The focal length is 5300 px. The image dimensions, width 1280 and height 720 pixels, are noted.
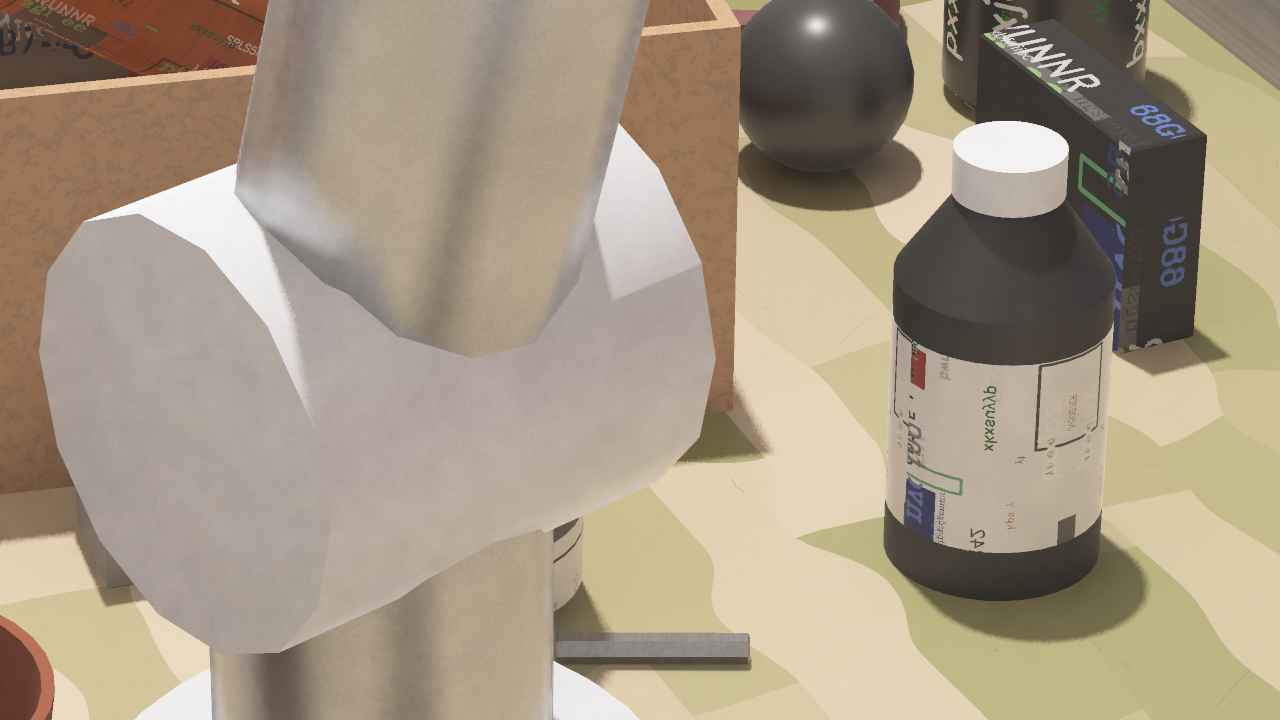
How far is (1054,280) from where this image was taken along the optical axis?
1371mm

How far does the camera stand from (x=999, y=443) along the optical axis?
1385mm

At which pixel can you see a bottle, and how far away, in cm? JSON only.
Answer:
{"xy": [999, 378], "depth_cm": 137.5}

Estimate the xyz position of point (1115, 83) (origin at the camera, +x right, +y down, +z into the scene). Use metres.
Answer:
(0.137, -0.080, 1.531)

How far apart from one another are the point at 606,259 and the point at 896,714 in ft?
0.706

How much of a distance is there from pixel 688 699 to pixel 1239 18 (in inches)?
16.63

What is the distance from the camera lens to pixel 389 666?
120.8cm

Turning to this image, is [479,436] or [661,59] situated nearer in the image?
[479,436]

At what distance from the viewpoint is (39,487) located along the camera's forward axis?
145.4cm

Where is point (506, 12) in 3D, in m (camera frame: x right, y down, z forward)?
(-0.028, -0.072, 1.100)

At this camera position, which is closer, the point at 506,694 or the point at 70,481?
the point at 506,694

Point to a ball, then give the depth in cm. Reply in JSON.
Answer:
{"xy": [823, 82], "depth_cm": 159.0}

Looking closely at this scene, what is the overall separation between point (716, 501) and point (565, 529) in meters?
0.081

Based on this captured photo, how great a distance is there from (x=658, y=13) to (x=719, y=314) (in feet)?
0.303

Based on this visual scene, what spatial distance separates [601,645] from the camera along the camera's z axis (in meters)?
1.375

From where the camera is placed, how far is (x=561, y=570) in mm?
1387

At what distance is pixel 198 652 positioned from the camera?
4.534 feet

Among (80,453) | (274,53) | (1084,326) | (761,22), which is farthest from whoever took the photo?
(761,22)

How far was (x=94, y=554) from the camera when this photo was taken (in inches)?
55.90
